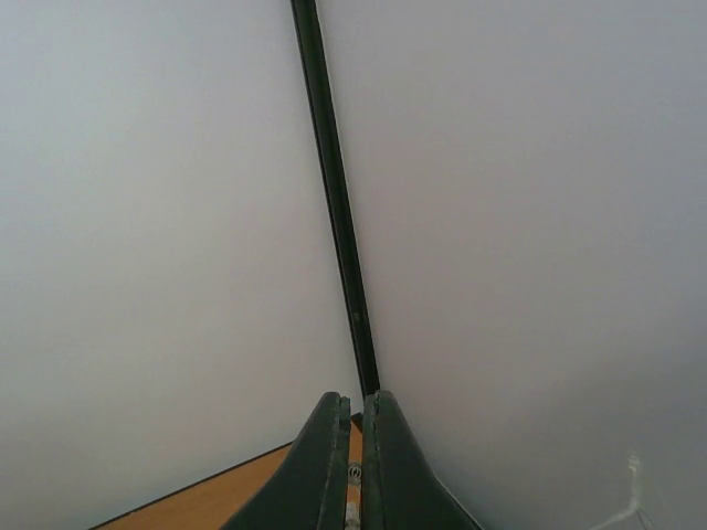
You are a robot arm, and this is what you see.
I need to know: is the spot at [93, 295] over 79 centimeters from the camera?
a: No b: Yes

a

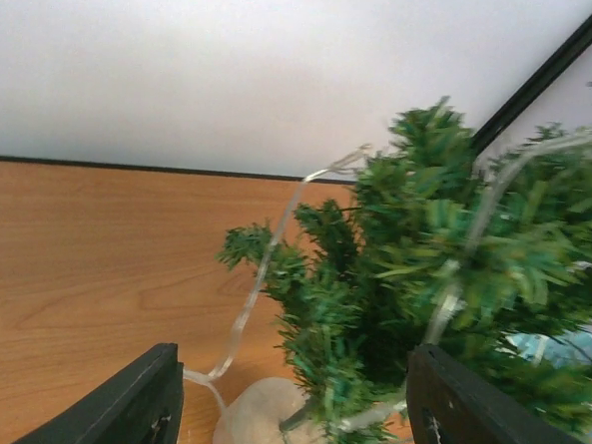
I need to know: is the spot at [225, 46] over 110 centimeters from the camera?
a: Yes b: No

b

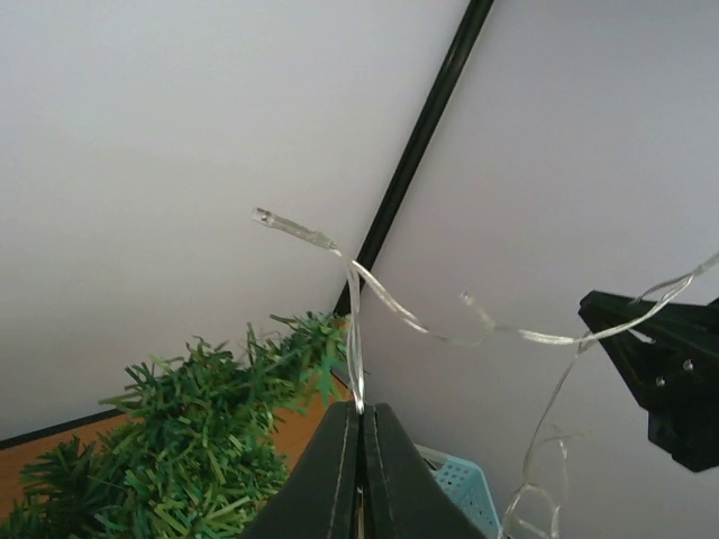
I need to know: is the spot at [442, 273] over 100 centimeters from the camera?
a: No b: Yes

a

